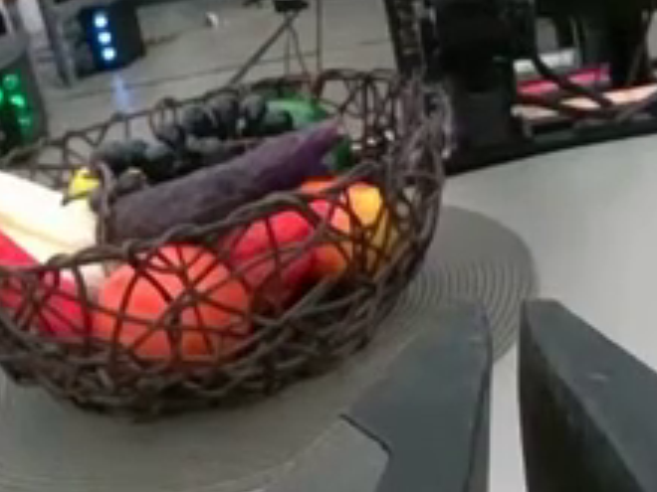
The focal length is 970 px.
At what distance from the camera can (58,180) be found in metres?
0.63

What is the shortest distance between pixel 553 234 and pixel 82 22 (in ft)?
17.43

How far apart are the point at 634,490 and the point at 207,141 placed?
519 millimetres

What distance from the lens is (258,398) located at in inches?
19.56

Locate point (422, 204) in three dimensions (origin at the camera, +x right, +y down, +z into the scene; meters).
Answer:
(0.051, -0.023, 0.517)

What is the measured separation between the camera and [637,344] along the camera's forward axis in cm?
46.6

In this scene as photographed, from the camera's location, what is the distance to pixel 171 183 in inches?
19.99

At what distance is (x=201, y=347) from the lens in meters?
0.47

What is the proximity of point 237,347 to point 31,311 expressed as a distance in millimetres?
96

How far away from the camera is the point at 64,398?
49.7 centimetres

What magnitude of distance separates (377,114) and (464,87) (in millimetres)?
153

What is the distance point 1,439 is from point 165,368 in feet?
0.40

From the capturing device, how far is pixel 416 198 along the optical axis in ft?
1.67

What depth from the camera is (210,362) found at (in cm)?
46.5

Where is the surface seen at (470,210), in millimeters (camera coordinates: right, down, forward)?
(100, -26, 671)

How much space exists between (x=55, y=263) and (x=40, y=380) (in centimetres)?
8.1

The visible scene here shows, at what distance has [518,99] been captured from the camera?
2.516ft

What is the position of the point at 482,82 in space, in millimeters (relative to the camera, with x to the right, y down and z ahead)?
(121, -128, 741)
